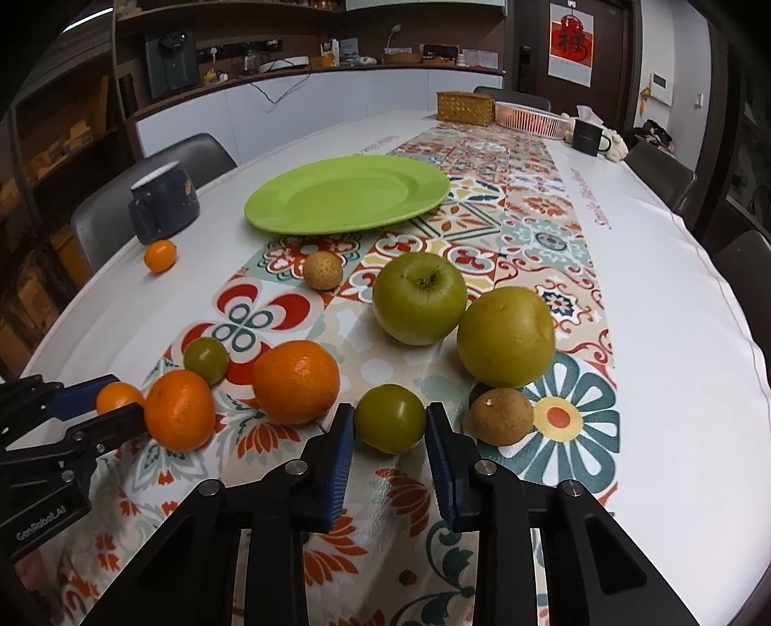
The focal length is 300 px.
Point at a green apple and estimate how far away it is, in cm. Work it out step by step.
Location: (418, 292)
Edges: (372, 299), (466, 299)
Size in the image = 466 − 372 = 94 px
True size ≈ 4.6 cm
Distance from the camera = focal length × true size ÷ size in the image = 300 × 4.6 ÷ 94 = 14.7 cm
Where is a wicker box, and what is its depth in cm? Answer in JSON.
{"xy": [464, 107], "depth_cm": 65.7}
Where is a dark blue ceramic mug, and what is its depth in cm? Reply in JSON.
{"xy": [164, 205], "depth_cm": 25.8}
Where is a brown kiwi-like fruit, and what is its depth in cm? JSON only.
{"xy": [499, 416], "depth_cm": 11.2}
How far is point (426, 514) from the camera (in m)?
0.107
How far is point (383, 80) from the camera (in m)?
1.415
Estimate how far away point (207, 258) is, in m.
0.243
